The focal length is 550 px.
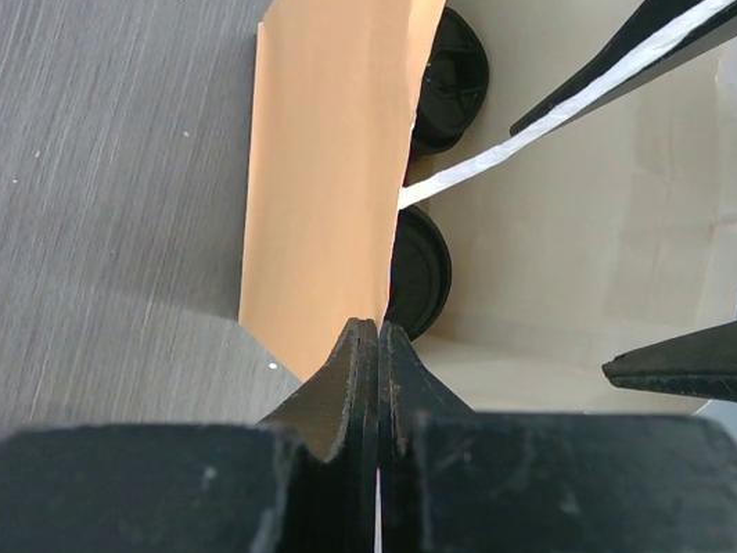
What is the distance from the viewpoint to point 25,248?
34.8 centimetres

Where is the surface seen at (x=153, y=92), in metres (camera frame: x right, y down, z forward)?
(-0.145, -0.125, 0.368)

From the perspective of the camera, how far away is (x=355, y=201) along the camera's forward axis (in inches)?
6.61

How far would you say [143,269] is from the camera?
0.37m

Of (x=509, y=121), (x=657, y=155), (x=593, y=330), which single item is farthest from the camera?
(x=509, y=121)

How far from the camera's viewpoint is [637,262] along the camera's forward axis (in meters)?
0.22

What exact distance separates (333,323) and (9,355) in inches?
10.72

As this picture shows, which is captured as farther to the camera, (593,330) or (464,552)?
(593,330)

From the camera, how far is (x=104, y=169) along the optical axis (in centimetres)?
36.0

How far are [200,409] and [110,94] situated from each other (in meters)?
0.22

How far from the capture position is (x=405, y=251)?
0.28m

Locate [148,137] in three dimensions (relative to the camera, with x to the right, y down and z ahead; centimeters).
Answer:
(-14.8, -9.3, 36.8)

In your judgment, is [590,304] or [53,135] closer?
[590,304]

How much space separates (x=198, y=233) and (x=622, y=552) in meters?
0.38

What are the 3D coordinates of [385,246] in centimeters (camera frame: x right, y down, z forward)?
(0.5, -0.8, 14.2)

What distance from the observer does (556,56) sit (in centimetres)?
27.3

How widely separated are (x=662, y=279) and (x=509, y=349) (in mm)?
86

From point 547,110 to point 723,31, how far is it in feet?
0.15

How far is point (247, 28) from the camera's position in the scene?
38.6 centimetres

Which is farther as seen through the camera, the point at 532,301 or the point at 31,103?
the point at 31,103

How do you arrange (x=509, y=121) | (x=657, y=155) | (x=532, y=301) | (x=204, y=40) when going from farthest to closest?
(x=204, y=40)
(x=509, y=121)
(x=532, y=301)
(x=657, y=155)

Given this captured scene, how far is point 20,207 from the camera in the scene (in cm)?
34.6

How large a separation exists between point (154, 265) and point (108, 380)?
8.1cm
